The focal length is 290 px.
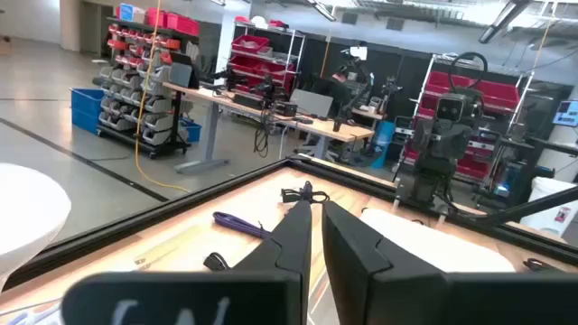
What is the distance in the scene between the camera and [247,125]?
4.938 meters

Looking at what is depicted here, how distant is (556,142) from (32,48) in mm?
8364

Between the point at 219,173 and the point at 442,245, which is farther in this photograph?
the point at 219,173

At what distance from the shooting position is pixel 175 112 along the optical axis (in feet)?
9.643

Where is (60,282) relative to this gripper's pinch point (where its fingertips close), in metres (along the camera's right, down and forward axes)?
(-0.250, 0.103, 0.191)

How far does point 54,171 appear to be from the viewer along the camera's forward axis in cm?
228.1

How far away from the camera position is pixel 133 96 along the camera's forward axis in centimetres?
289.1

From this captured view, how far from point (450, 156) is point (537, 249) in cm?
31.7

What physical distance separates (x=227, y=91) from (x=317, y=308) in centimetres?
261.0

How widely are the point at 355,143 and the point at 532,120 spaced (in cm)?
257.9

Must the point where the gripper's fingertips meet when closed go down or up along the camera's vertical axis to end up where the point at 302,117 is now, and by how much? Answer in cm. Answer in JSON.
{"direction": "up", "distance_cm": 38.0}

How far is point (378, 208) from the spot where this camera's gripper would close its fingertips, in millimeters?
606

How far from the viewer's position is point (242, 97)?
2.272 meters

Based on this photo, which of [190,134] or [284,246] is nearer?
[284,246]

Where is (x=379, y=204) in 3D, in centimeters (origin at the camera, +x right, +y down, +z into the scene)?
(21.3, 9.5, 70.5)

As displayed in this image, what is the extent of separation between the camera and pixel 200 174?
2777 mm

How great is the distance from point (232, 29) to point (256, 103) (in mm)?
3476

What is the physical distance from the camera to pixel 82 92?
3.248 m

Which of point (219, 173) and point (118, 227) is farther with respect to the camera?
point (219, 173)

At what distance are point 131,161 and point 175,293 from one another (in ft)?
10.172

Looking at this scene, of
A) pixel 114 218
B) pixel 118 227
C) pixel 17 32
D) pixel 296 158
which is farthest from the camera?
pixel 17 32

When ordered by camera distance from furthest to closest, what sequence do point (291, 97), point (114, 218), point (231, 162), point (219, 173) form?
point (231, 162) → point (219, 173) → point (291, 97) → point (114, 218)

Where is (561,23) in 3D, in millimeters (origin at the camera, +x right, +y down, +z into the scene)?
(3405, -1781, 3665)

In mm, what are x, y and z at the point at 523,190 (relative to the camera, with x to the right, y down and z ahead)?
(2604, 291, 3248)

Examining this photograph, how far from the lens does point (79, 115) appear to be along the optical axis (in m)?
3.286

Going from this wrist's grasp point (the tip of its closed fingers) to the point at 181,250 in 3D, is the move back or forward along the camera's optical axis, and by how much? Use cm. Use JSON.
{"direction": "forward", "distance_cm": 28.2}

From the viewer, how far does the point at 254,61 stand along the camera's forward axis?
4.979 metres
